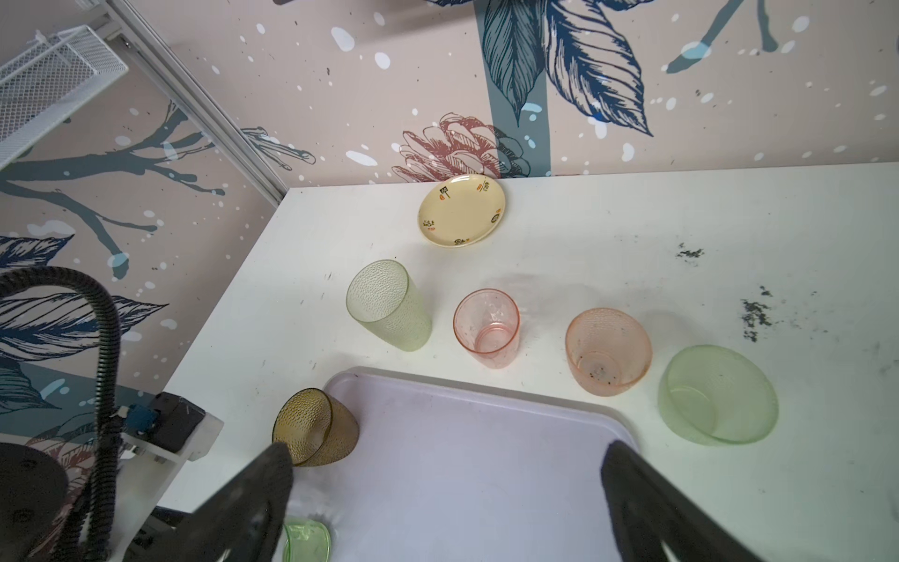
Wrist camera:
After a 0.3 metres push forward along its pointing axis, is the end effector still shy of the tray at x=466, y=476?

No

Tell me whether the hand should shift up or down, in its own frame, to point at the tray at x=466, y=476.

Down

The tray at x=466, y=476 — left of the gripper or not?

No

